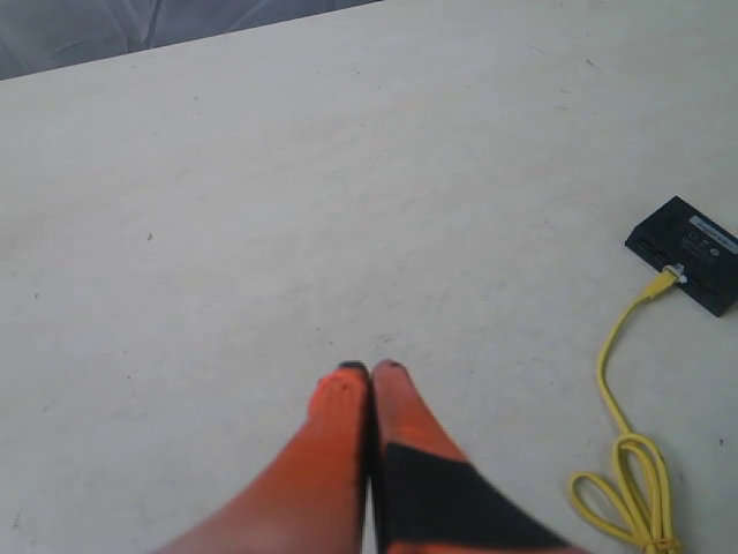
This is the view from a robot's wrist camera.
(1) How distant is the box located at x=687, y=252 from point x=378, y=54 in millimeters?
Solution: 349 mm.
(2) Please give distance of point x=487, y=129 from point x=520, y=200. Report lengths in millimeters.
Solution: 88 mm.
(3) Of point x=487, y=129 and the box located at x=687, y=252, which is a longer way from the camera?
Solution: Point x=487, y=129.
